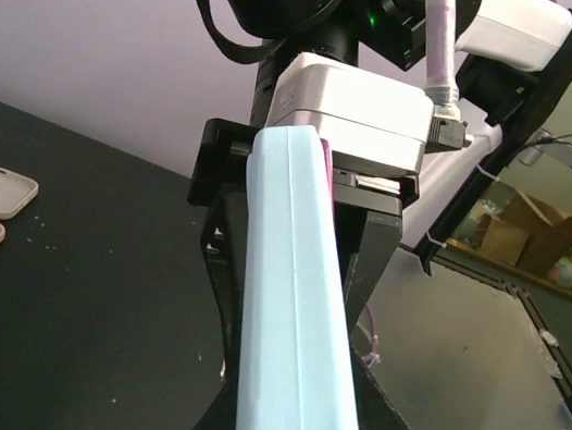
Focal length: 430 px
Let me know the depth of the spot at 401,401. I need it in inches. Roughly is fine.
21
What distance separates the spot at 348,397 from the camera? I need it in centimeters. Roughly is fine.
6
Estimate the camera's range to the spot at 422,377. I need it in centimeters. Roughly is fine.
57
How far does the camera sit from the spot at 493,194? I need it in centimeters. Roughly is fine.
279
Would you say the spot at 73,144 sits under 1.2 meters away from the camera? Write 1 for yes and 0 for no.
1
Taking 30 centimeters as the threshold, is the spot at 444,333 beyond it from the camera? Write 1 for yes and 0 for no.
1
